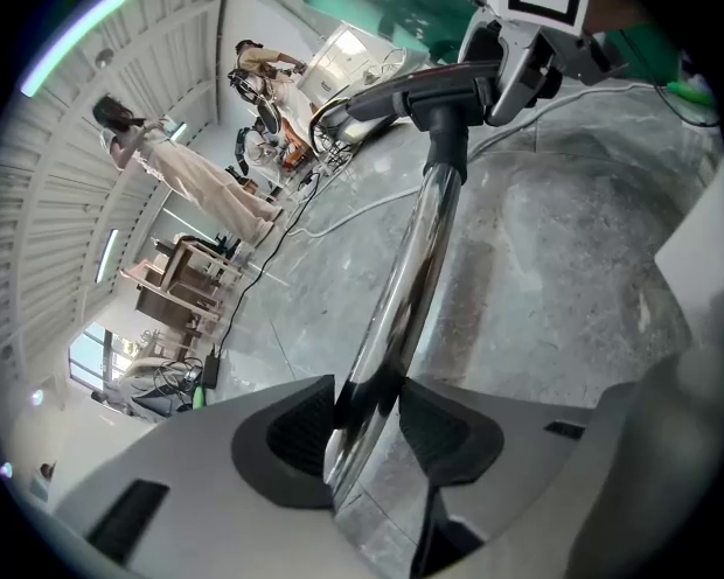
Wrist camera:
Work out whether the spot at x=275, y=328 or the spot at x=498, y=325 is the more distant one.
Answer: The spot at x=275, y=328.
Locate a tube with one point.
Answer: x=418, y=252
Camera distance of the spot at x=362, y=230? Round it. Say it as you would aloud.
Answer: Twenty-eight centimetres.
